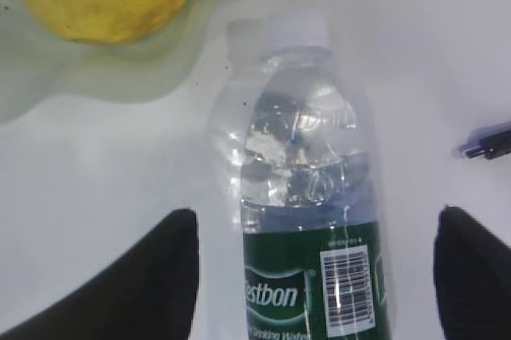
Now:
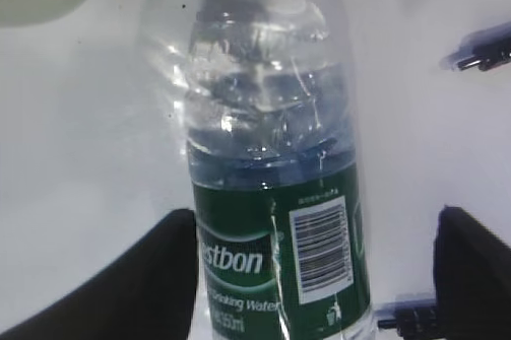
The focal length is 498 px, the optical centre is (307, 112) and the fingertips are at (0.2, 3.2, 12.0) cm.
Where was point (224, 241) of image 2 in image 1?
[265, 278]
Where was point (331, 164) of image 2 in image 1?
[356, 217]
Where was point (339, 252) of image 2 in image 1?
[362, 294]
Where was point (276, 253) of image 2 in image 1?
[309, 288]
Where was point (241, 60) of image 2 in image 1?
[286, 131]
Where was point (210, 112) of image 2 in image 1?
[260, 171]
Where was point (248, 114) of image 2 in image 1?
[289, 172]
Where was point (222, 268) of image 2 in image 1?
[263, 304]
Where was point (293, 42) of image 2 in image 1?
[326, 119]
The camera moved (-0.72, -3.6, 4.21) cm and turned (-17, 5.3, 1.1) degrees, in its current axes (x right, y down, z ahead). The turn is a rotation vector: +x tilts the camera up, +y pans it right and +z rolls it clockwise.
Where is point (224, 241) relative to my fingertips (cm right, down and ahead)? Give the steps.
Same point in image 1: (265, 278)
Lens distortion: small
Corrected for the turn = (265, 278) rotated by (17, -5.3, -1.1) degrees = (223, 127)
Shift in y = 127 − 241 = -114 px
Pixels from centre = 127 − 112 = 15 px
Depth = (focal length × move down − pixels from centre × move ahead) / shift = (498 × (-3.6) − 15 × 4.21) / (-114) = (-1792.8 − 63.15) / (-114) = -1855.95 / (-114) = 16.3 cm
Right of the camera = (x − centre x) × depth / focal length = (224 − 307) × 16.3 / 498 = -2.7 cm
Down from the camera = (y − centre y) × depth / focal length = (241 − 112) × 16.3 / 498 = 4.2 cm
From the fingertips = (right, down, depth) − fingertips = (-2.7, 4.2, 16.3) − (0.2, 3.2, 12.0) = (-2.9, 1.0, 4.3) cm
Between the fingers? no
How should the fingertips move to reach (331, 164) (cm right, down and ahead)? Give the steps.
Same point in image 1: (356, 217)
Lens distortion: small
Corrected for the turn = (356, 217) rotated by (17, -5.3, -1.1) degrees = (310, 67)
Shift in y = 67 − 164 = -97 px
Pixels from centre = 67 − 112 = -45 px
Depth = (focal length × move down − pixels from centre × move ahead) / shift = (498 × (-3.6) − (-45) × 4.21) / (-97) = (-1792.8 − (-189.45)) / (-97) = -1603.35 / (-97) = 16.5 cm
Right of the camera = (x − centre x) × depth / focal length = (331 − 307) × 16.5 / 498 = 0.8 cm
Down from the camera = (y − centre y) × depth / focal length = (164 − 112) × 16.5 / 498 = 1.7 cm
From the fingertips = (right, down, depth) − fingertips = (0.8, 1.7, 16.5) − (0.2, 3.2, 12.0) = (0.6, -1.5, 4.5) cm
Between the fingers? no
